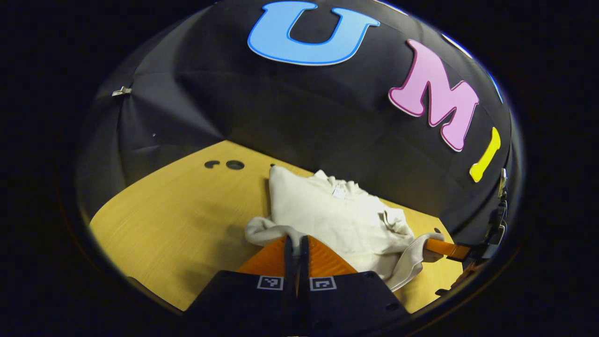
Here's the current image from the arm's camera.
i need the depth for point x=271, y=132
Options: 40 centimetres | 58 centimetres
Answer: 40 centimetres
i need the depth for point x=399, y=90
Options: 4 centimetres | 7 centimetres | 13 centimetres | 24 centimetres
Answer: 24 centimetres
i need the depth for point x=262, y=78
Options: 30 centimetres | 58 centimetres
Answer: 30 centimetres
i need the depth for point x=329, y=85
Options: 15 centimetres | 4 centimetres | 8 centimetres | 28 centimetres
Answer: 28 centimetres
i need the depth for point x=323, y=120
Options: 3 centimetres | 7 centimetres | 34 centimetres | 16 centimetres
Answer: 34 centimetres
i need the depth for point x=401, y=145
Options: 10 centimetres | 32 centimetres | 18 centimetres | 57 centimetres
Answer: 32 centimetres
